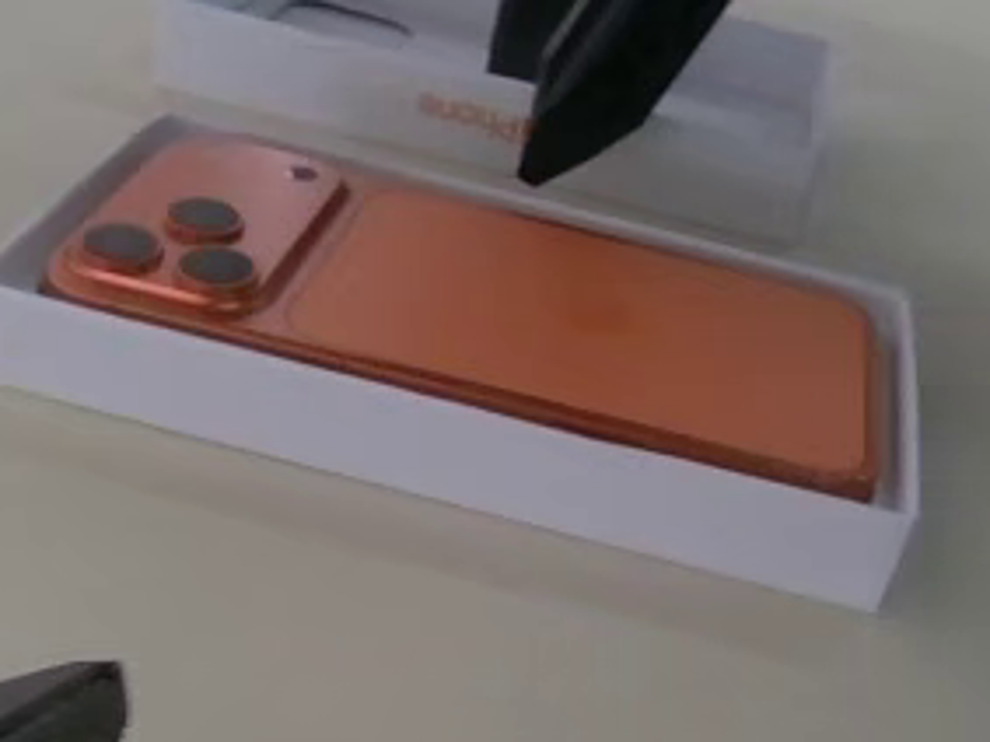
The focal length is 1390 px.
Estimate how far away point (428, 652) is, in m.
0.223
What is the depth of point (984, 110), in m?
0.473
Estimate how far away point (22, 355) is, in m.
0.258
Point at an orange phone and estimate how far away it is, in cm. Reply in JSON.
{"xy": [239, 239], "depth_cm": 27.2}
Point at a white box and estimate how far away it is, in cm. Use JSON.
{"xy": [292, 47], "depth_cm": 36.7}
